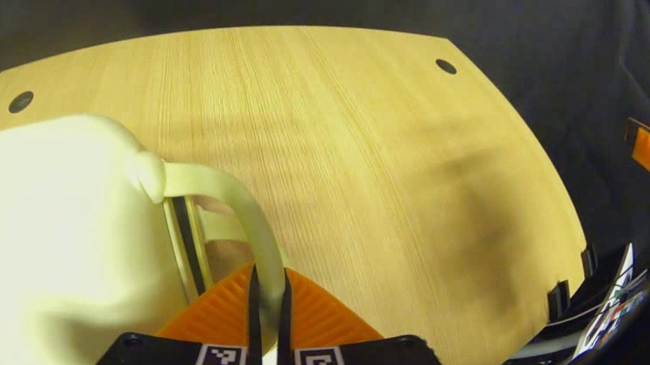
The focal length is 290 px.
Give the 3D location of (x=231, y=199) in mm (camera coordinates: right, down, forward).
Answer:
(-50, 11, 147)

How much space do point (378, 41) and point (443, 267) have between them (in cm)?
47.3

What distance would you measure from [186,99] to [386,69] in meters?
0.34

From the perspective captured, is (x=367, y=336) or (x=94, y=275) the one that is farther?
(x=94, y=275)

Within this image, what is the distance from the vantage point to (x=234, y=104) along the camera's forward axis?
0.38 metres

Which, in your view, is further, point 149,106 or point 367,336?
point 149,106

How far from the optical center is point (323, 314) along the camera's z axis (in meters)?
0.11

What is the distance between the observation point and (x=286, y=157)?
34.8 cm

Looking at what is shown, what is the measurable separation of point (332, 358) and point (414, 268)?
252 millimetres

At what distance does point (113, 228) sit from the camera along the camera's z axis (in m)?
0.13

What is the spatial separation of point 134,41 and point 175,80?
17.3cm

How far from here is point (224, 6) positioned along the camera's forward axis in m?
0.40

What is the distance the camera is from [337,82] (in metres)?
0.42

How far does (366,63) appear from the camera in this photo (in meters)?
0.45

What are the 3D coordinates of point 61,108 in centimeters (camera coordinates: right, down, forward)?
(-44.6, -13.4, 30.5)

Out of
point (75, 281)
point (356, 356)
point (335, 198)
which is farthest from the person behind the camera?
point (335, 198)

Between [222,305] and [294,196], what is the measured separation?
0.22 m

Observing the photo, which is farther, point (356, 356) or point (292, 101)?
point (292, 101)

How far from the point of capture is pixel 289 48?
1.494ft

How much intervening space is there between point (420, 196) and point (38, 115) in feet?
2.10

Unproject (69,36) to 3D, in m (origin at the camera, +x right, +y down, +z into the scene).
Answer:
(-0.464, -0.303, 0.285)

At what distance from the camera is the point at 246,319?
3.89 inches

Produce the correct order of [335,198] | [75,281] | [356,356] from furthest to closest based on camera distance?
[335,198] → [75,281] → [356,356]
